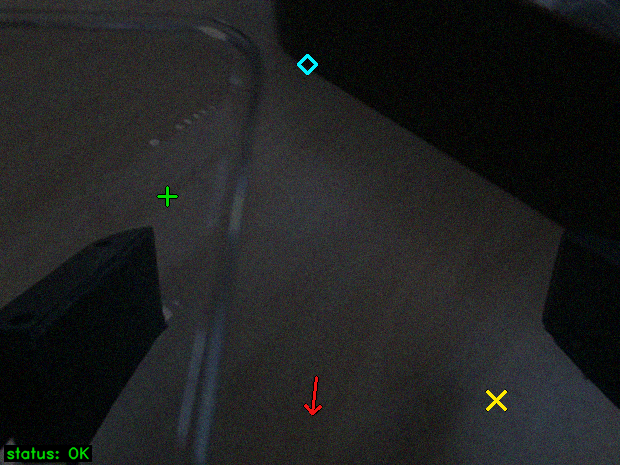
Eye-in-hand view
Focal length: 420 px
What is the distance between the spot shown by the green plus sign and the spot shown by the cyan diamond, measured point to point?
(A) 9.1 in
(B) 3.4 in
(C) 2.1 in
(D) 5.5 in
B
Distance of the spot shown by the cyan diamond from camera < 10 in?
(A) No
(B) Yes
B
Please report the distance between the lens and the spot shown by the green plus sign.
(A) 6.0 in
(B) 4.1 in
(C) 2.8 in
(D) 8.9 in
A
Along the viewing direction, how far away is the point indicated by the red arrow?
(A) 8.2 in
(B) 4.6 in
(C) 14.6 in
B
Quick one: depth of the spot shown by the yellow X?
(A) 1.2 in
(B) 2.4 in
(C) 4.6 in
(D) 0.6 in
C
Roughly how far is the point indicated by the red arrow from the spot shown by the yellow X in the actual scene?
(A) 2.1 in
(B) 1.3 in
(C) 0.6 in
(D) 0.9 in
A
